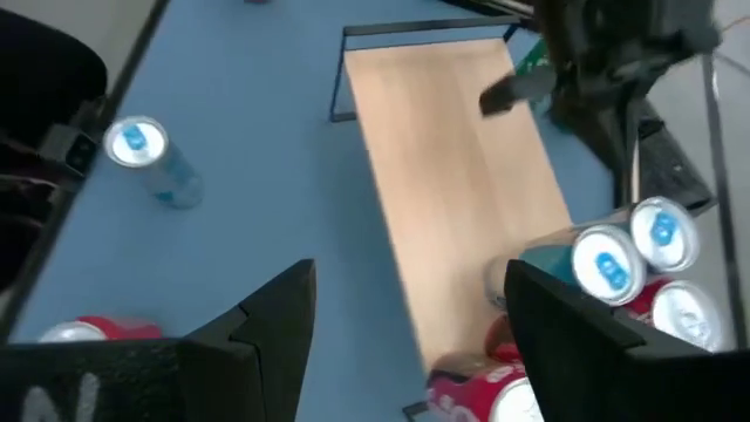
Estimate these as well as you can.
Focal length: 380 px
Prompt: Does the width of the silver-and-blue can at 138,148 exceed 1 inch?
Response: yes

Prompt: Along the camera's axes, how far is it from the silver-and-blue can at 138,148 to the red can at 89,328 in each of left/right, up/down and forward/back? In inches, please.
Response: 0.7 inches to the left; 6.1 inches down; 1.4 inches back

